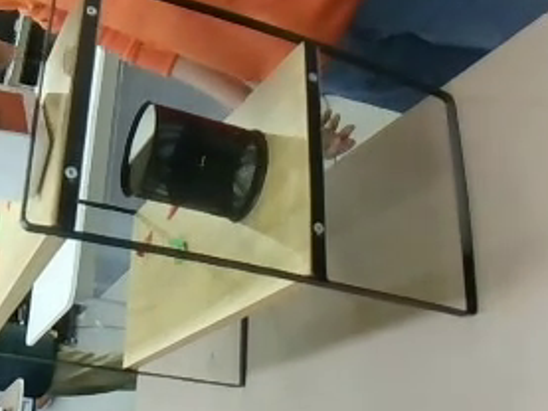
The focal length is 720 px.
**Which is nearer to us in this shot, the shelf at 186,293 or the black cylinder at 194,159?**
the black cylinder

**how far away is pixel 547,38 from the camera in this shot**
around 21.7 inches

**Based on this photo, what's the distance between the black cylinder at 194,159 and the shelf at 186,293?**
around 6.3 inches

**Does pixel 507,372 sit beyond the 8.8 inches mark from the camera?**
yes

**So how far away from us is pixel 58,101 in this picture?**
around 17.7 inches

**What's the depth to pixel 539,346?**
around 19.3 inches

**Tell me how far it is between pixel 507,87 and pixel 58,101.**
around 14.4 inches

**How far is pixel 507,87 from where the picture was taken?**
around 23.0 inches

